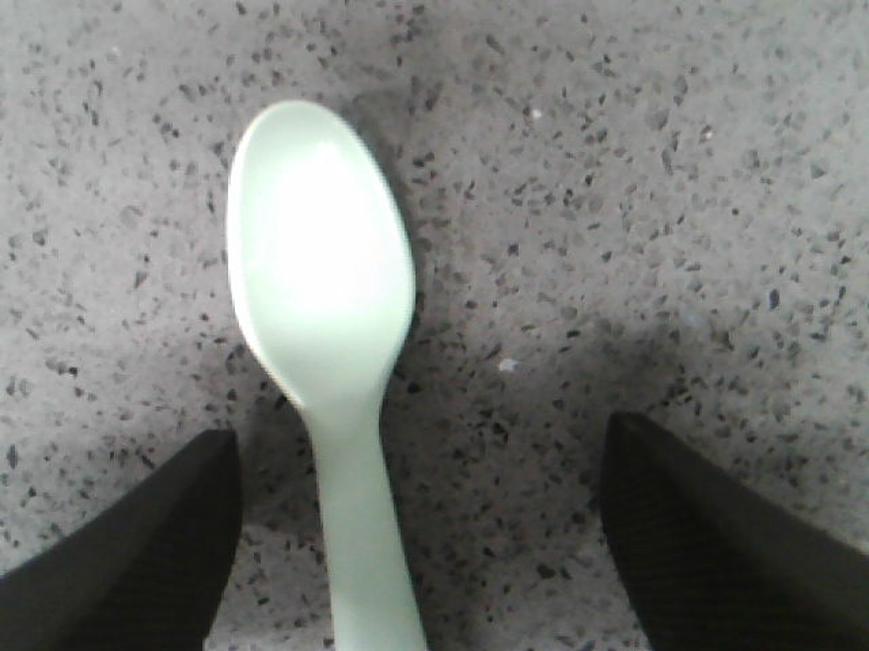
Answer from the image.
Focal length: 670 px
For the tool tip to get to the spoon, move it 18 millimetres to the left, 37 millimetres up and 12 millimetres forward.
